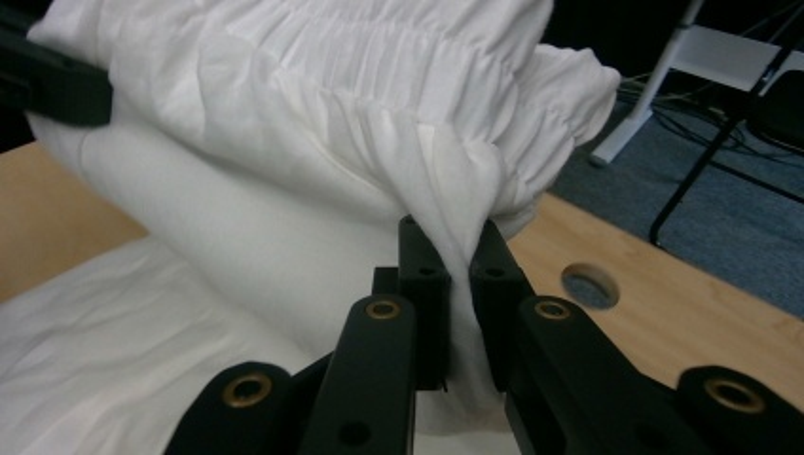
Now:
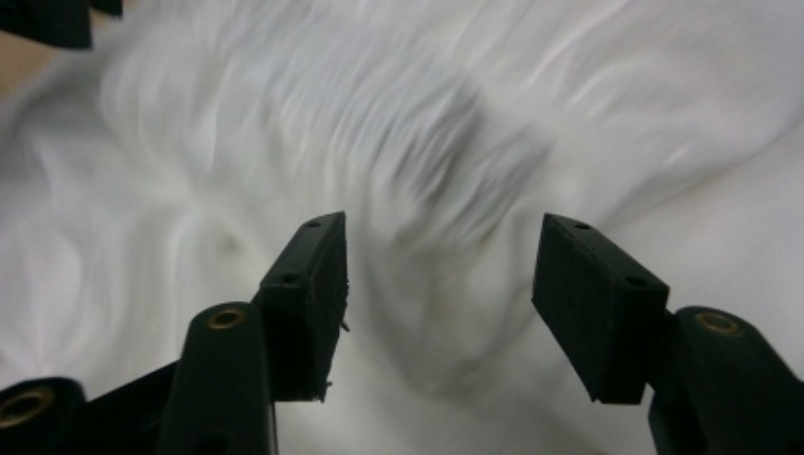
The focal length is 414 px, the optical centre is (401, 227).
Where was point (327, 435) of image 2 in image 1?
out of view
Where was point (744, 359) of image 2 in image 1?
on the gripper
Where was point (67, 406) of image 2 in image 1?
on the gripper
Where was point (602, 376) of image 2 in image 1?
on the gripper
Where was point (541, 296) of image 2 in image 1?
on the gripper
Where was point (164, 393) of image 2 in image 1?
on the gripper
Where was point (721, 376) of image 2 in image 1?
on the gripper
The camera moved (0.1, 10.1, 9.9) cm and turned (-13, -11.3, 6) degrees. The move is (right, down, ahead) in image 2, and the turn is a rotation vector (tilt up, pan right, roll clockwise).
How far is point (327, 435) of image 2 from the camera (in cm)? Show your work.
Match in image 1: out of view, so can't triangulate
Depth ≈ 13.5 cm
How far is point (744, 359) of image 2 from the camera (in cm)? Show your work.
Match in image 1: it moves with the camera, so can't triangulate
Depth ≈ 5.7 cm
